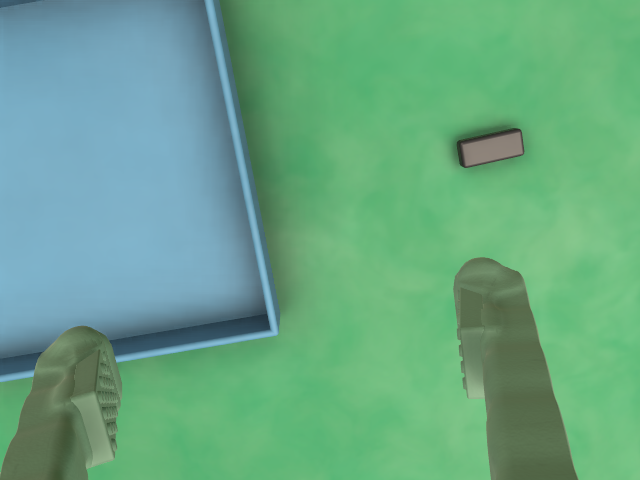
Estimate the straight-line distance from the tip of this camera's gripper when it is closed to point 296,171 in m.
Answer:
0.146

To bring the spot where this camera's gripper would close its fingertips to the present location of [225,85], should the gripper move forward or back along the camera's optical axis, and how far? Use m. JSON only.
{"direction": "forward", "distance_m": 0.094}

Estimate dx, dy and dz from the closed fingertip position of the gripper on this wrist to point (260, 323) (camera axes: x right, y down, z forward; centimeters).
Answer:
(-2.1, 1.7, 13.5)

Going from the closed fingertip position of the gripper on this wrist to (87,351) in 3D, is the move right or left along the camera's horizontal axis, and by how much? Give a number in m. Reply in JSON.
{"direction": "left", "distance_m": 0.051}

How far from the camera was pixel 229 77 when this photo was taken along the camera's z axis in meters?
0.269

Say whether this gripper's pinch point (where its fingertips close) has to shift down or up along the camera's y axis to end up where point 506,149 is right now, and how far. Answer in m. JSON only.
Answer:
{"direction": "up", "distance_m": 0.071}

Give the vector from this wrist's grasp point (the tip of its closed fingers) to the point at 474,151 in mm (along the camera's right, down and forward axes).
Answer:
(87, -70, 124)

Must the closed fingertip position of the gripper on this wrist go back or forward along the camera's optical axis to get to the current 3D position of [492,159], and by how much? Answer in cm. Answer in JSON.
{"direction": "forward", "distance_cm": 12.6}

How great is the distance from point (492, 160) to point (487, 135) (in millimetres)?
13

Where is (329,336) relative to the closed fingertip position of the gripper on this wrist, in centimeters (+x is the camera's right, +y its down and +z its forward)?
(1.5, 2.7, 15.6)

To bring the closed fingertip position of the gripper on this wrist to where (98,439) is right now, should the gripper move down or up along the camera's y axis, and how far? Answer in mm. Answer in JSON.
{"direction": "down", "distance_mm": 19}

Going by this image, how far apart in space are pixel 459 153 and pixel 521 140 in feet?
0.101

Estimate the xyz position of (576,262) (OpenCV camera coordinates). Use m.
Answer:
(0.140, 0.012, 0.322)

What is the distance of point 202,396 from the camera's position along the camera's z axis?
33.3 centimetres

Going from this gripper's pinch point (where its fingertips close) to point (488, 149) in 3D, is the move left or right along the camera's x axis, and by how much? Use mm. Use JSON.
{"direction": "right", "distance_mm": 94}

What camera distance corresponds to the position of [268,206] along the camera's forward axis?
308mm

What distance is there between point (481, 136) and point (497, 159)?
0.047 ft

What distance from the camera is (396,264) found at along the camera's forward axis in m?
0.318

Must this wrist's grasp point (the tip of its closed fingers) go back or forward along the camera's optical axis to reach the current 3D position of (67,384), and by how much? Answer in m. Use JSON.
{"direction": "back", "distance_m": 0.033}

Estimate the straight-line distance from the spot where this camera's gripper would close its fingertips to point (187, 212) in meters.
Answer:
0.150
